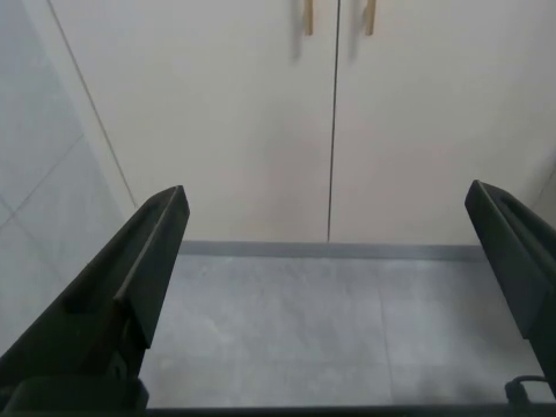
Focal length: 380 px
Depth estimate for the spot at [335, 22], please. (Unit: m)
0.542 m
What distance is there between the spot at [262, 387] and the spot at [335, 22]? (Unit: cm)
67.9 cm
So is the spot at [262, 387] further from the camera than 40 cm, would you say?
yes
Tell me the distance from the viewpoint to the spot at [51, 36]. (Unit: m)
0.590 m
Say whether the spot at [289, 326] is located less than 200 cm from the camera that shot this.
yes
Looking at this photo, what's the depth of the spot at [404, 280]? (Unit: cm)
92.1 cm
